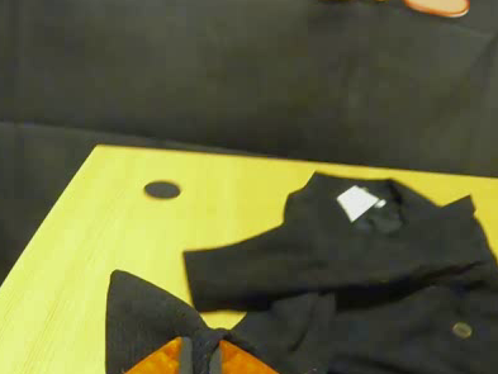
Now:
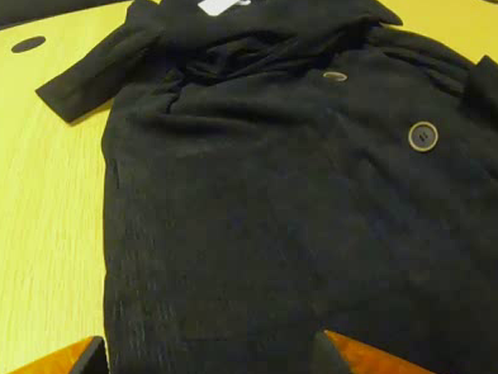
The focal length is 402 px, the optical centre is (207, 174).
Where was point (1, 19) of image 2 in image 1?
[122, 127]
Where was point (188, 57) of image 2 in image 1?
[353, 291]
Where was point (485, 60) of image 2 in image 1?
out of view
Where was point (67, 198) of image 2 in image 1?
out of view
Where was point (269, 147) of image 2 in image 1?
out of view
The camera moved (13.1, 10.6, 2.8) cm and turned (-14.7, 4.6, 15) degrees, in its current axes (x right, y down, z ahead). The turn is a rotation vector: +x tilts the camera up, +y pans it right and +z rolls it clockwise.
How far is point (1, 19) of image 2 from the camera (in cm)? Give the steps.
In image 1: (122, 127)
Lens distortion: too large to triangulate
Depth ≈ 64.3 cm
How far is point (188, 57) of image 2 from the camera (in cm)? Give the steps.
In image 1: (353, 291)
Lens distortion: too large to triangulate
Depth ≈ 31.8 cm
